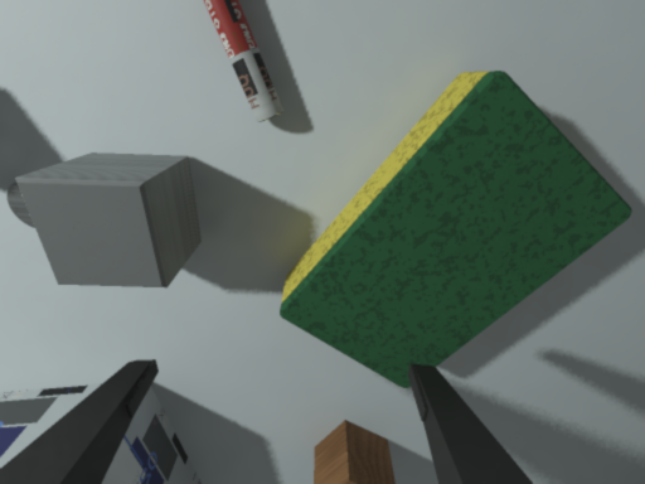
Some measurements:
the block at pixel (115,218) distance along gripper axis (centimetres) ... 1.7
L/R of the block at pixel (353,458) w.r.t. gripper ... right
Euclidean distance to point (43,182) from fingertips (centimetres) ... 9.3
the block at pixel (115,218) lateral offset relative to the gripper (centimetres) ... left by 5.2
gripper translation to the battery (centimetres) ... left by 1.2, up by 9.3, forward by 4.4
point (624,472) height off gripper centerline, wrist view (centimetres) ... down by 16.4
